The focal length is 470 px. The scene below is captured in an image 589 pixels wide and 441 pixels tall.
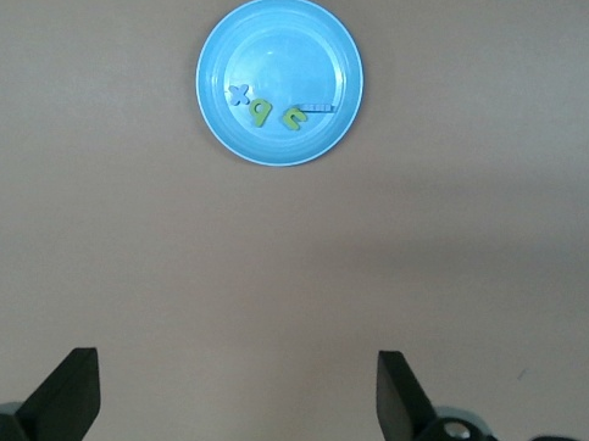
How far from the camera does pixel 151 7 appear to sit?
0.56m

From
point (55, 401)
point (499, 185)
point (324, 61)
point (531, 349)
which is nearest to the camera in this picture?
point (55, 401)

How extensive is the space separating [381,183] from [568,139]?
241 mm

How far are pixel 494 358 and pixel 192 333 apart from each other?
41.1 cm

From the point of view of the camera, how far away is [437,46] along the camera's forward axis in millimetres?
579

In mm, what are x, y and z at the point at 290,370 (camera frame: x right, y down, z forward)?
(-6, 205, 656)

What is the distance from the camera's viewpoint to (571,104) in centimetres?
59.9

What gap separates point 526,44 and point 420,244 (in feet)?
0.91

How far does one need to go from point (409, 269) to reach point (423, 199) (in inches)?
3.74

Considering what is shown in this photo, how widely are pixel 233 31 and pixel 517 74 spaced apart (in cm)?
35.4

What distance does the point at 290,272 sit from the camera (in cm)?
62.9

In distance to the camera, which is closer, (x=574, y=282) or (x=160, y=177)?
(x=160, y=177)

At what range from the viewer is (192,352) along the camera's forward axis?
64.8 centimetres

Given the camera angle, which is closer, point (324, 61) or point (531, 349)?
point (324, 61)

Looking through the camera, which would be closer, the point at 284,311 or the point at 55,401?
the point at 55,401

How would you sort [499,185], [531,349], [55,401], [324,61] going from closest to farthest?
[55,401], [324,61], [499,185], [531,349]

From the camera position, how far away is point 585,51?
23.11 inches

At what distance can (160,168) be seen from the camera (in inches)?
23.51

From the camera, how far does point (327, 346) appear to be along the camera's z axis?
0.65m

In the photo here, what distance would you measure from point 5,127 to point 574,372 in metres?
0.82

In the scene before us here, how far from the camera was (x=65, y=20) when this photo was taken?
0.56 m

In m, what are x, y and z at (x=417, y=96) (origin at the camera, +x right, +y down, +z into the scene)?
(0.153, -0.154, 0.590)

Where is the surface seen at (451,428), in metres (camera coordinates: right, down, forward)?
(0.035, 0.046, 0.110)
